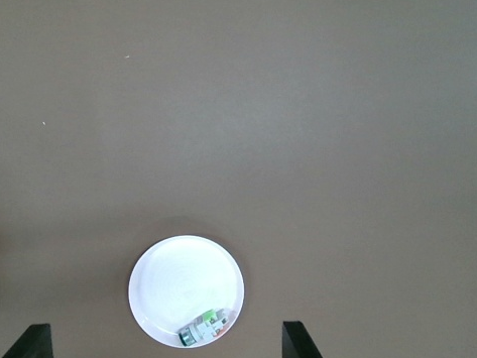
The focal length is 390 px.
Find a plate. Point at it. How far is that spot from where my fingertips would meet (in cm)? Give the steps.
Where the fingertips would meet: pixel (167, 330), depth ≈ 16.4 cm
Plate: pixel (185, 277), depth ≈ 63.0 cm
Ahead = object depth - fingertip depth = 63.0 - 16.4 = 46.6 cm
Right of the fingertips ≈ -0.2 cm
Down from the fingertips ≈ 8.5 cm
Straight-line distance = √(ahead² + right² + down²) = √(46.6² + (-0.2)² + 8.5²) = 47.4 cm
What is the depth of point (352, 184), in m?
0.636
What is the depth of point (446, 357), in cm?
66.3
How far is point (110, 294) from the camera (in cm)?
63.4
